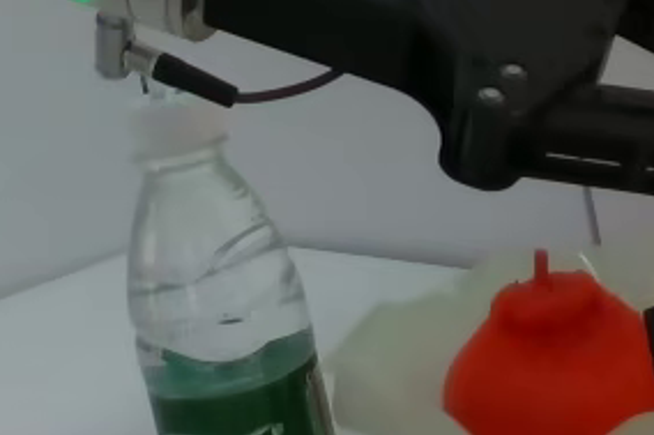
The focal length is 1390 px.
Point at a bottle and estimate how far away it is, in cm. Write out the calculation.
Location: (219, 309)
Endpoints: (147, 375), (311, 339)
Apparent span = sqrt((311 - 147)^2 + (375 - 339)^2) = 168 px
Actual span ≈ 5.6 cm
Distance from the camera = focal length * actual span / apparent span = 1390 * 5.6 / 168 = 46.3 cm
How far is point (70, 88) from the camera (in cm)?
103.8
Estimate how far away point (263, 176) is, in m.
0.984
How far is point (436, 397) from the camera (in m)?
0.552
